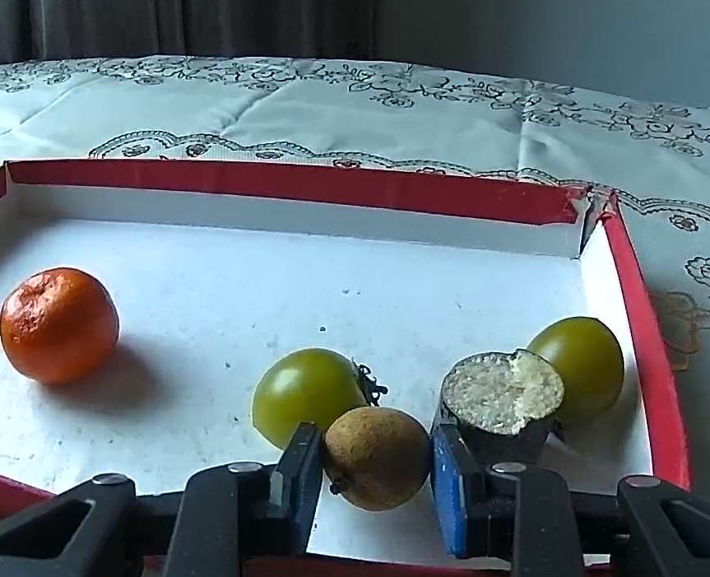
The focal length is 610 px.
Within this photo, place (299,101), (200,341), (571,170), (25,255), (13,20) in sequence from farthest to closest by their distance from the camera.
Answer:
(13,20), (299,101), (571,170), (25,255), (200,341)

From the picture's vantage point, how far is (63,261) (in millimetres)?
281

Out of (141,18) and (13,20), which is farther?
(141,18)

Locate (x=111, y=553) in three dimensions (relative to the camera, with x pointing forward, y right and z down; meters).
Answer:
(0.072, -0.033, 0.035)

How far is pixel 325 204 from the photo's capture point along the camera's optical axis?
0.957 feet

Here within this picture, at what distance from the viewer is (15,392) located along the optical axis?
20.7cm

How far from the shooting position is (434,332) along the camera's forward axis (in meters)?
0.24

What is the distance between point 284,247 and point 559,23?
989 millimetres

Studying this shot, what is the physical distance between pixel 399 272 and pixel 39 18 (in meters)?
0.75

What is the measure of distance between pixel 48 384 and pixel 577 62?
3.643ft

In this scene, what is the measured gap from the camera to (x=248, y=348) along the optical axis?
0.766ft

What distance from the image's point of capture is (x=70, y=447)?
7.41 inches

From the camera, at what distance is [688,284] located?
278 millimetres

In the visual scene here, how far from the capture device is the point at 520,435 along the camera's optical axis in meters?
0.16

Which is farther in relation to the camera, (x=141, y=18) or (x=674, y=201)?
(x=141, y=18)

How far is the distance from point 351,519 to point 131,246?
0.19 m

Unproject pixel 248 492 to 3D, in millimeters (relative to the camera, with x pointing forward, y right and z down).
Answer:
(95, -17, 33)

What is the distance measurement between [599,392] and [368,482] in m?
0.10

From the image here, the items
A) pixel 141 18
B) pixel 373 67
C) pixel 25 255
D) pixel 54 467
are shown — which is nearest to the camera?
pixel 54 467

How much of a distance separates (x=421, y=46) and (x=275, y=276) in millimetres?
1116

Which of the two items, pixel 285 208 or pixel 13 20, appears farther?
pixel 13 20

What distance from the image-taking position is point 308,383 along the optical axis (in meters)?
0.17

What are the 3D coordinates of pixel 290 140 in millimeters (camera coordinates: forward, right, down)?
(419, -45, -103)
